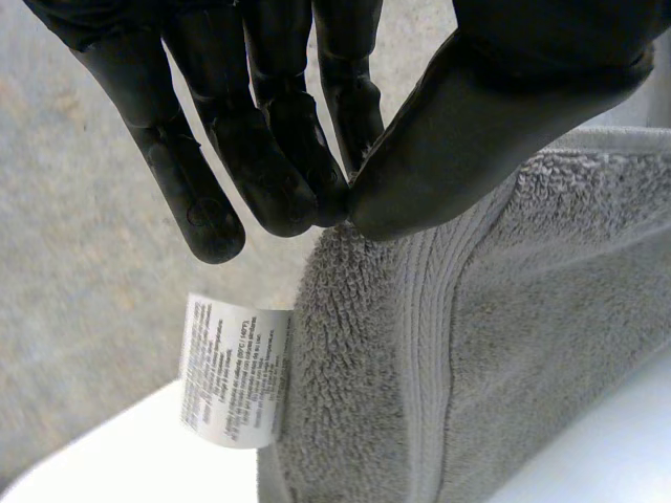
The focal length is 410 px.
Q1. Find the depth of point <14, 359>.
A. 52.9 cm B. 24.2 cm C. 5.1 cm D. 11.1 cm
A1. A

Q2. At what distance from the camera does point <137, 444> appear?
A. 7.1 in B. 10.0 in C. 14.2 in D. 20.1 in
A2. D

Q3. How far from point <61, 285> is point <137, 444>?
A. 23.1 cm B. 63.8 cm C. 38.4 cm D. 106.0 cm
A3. A

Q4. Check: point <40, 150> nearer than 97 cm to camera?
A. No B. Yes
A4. B

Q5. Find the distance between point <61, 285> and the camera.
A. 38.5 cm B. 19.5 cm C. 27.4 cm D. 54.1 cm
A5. D

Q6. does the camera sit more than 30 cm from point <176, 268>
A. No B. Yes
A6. B

